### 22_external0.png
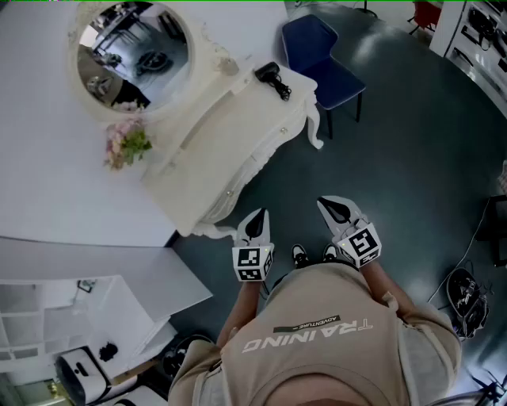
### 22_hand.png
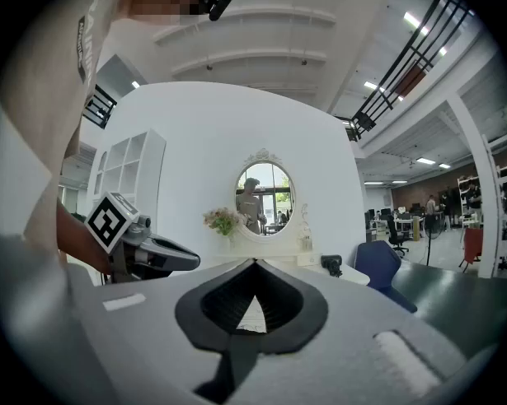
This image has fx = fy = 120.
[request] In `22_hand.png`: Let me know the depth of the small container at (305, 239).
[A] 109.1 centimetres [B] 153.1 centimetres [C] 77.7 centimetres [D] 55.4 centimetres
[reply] C
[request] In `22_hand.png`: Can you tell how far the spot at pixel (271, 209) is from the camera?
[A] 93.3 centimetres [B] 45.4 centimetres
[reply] A
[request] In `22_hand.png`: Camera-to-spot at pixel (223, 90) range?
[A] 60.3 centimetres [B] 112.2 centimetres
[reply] B
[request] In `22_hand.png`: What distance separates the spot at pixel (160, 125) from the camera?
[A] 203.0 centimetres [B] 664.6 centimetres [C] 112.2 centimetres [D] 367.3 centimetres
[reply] C
